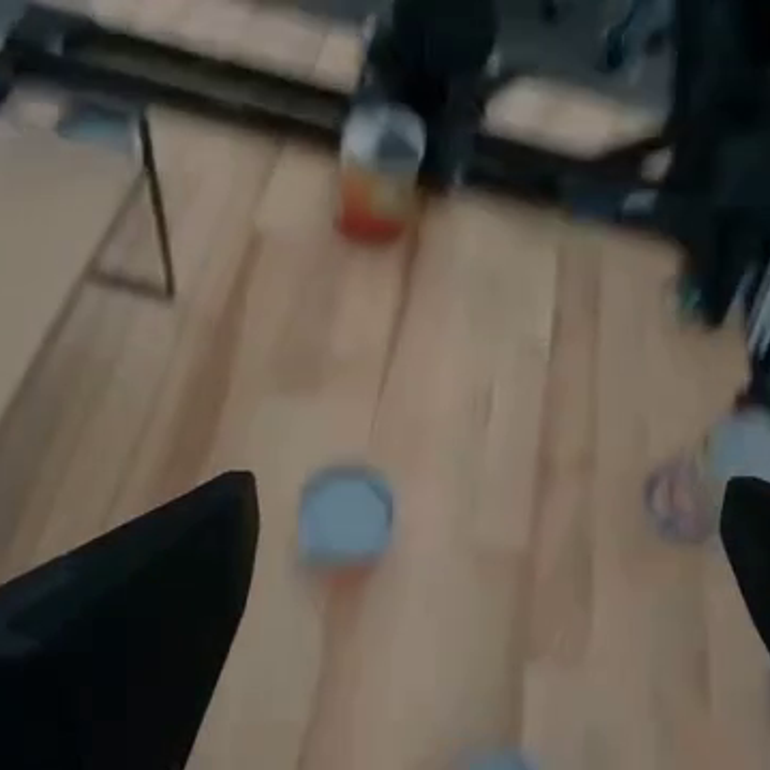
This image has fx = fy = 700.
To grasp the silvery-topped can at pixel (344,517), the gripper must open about 61 millimeters.
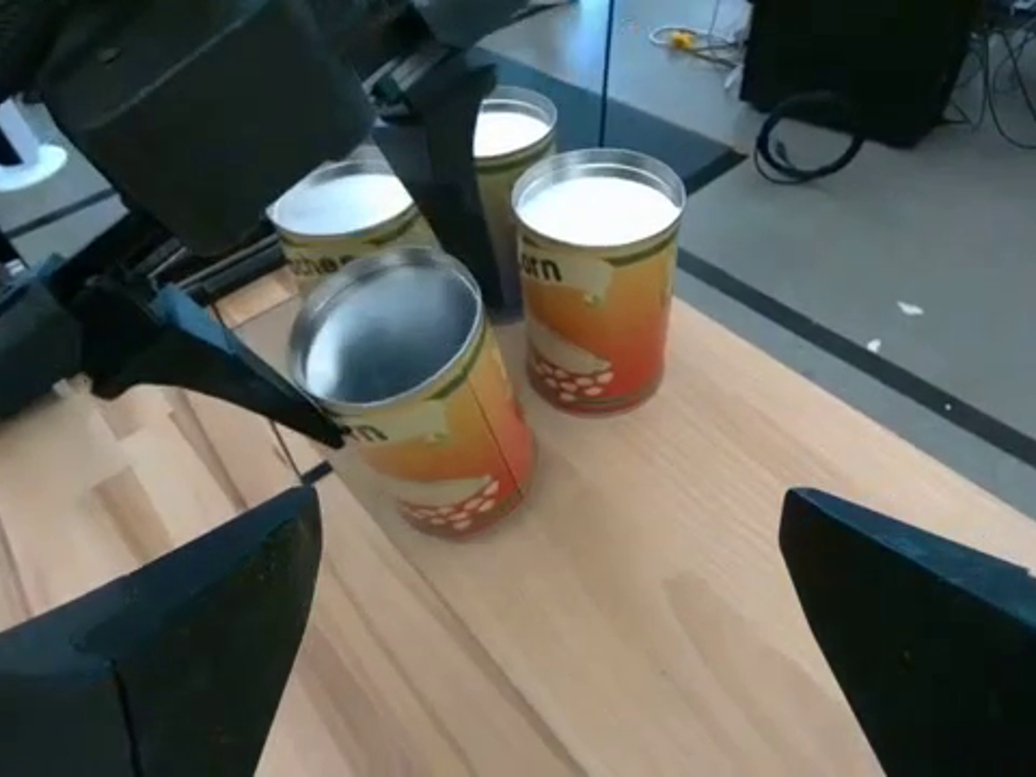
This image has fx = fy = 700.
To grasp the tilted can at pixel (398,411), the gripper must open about 58 millimeters.
